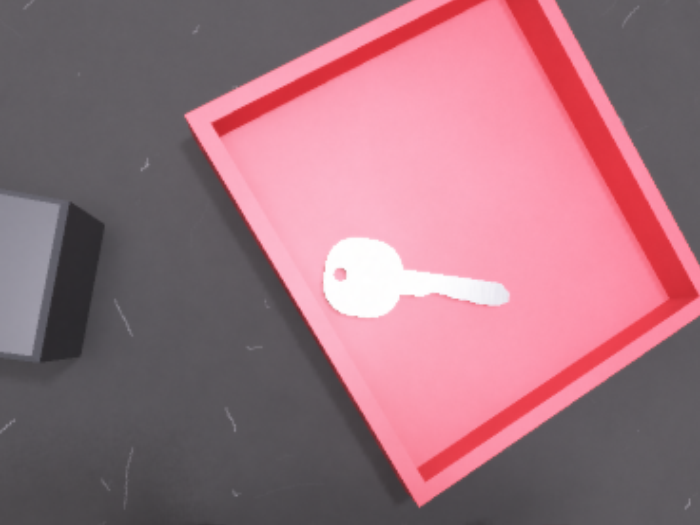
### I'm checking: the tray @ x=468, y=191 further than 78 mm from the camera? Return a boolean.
true

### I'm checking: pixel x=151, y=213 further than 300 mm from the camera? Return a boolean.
false

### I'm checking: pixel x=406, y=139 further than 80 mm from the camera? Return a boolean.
true

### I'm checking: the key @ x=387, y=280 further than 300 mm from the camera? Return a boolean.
false

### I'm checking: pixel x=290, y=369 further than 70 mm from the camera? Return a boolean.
true

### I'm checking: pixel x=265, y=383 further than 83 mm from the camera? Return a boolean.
true

